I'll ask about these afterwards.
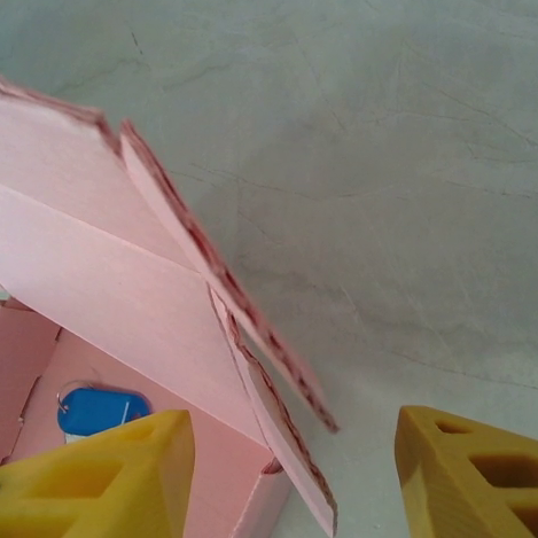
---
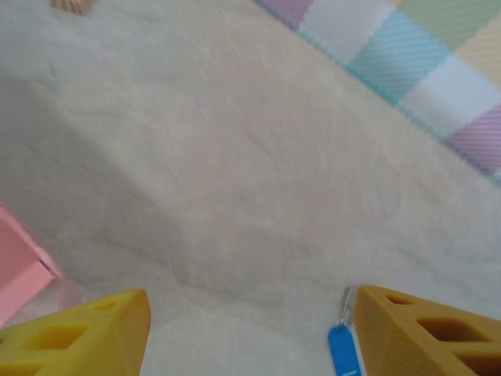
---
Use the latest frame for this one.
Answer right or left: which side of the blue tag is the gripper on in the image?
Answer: Left
